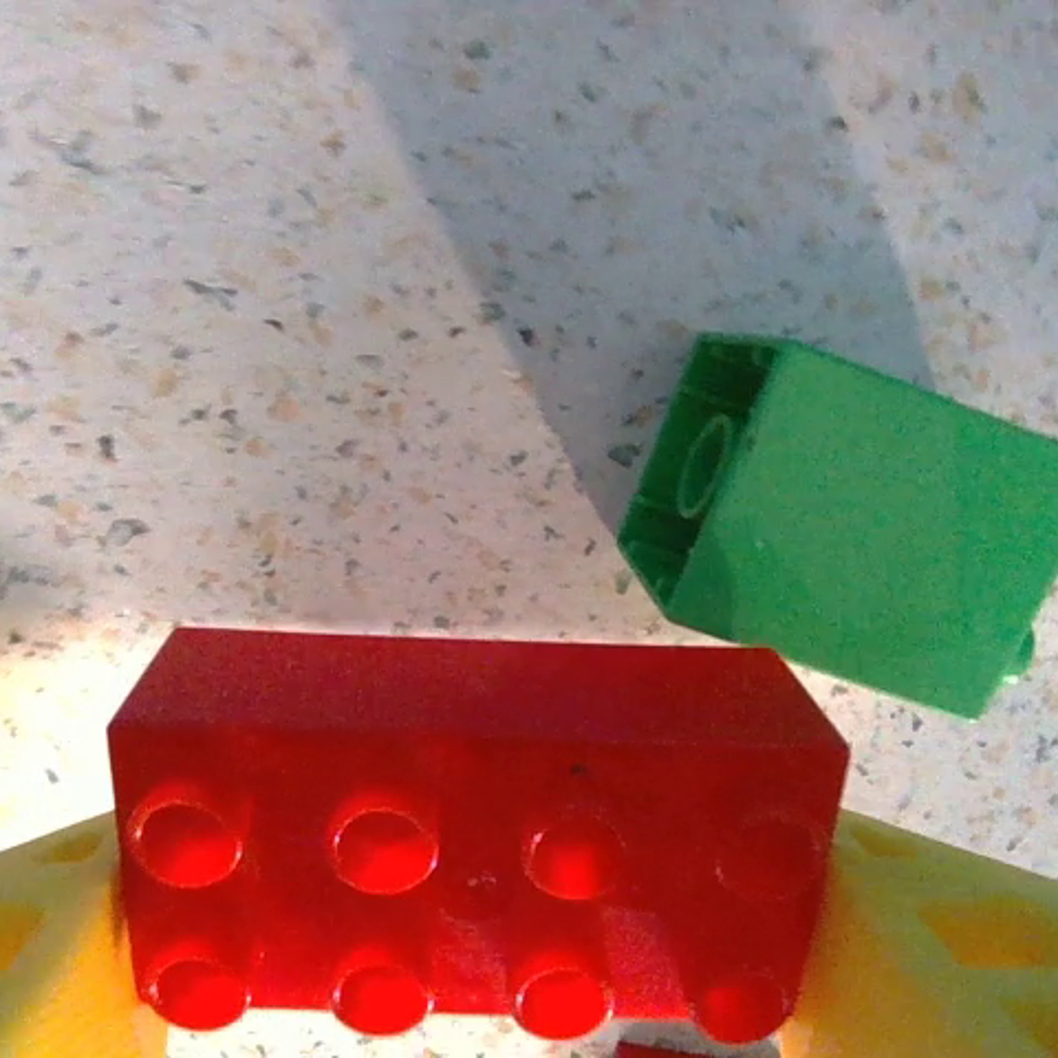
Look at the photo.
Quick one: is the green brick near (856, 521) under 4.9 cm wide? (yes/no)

Yes.

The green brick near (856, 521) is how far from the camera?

9.0 cm.

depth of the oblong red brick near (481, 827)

7.3 cm.

